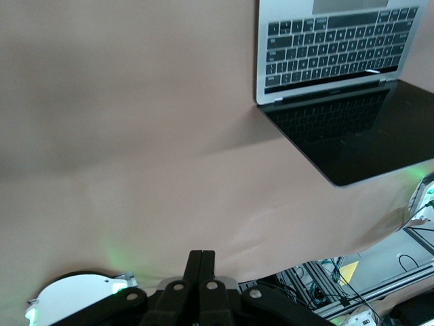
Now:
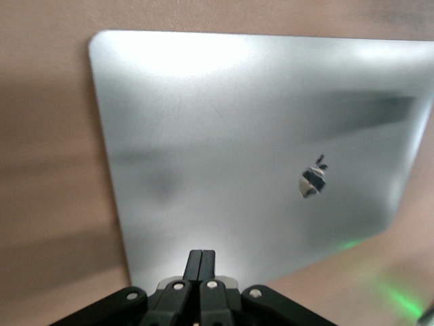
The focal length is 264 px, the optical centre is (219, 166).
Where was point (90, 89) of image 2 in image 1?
out of view
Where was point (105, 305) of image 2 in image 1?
on the gripper
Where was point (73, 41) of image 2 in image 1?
out of view
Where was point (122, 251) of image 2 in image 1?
[255, 52]
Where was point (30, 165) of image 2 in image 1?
out of view
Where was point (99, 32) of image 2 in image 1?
out of view
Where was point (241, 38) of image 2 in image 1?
out of view
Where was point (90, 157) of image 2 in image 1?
out of view
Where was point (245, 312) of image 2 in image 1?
on the gripper
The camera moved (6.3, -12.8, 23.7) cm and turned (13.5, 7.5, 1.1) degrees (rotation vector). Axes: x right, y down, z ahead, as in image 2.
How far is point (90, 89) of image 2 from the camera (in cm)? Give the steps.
In image 1: out of view, so can't triangulate
Depth ≈ 13.1 cm
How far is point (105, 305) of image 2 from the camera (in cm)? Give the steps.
In image 1: it moves with the camera, so can't triangulate
Depth ≈ 10.3 cm
